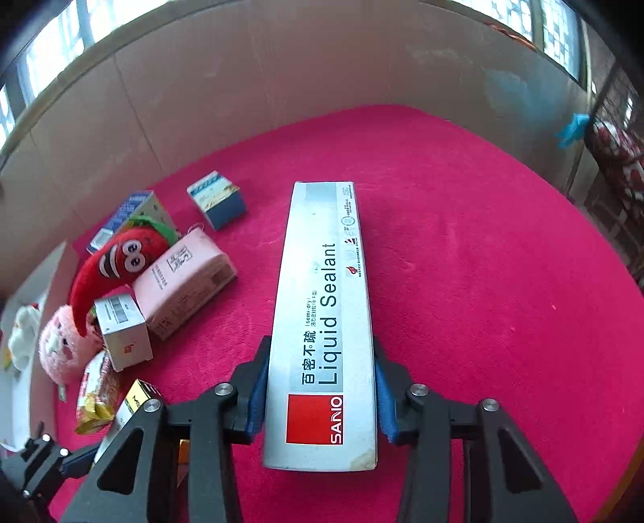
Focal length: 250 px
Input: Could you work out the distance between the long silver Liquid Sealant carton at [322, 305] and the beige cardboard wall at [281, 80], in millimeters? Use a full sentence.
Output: The long silver Liquid Sealant carton at [322, 305] and the beige cardboard wall at [281, 80] are 387 millimeters apart.
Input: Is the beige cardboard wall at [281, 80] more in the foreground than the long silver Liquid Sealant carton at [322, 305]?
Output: no
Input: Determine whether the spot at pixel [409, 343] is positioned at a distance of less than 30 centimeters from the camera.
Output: yes
